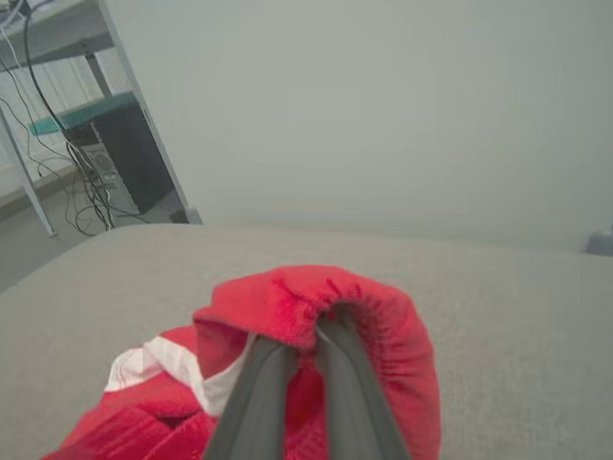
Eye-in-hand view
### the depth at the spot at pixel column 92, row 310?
Depth: 36 centimetres.

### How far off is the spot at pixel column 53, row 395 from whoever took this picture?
That's 27 centimetres.

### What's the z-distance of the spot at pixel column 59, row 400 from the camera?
I'd estimate 26 centimetres.

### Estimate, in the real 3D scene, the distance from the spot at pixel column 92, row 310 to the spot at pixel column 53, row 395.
It's about 11 centimetres.

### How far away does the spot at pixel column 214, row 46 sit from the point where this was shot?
Around 57 centimetres.

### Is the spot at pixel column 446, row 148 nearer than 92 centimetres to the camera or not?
yes

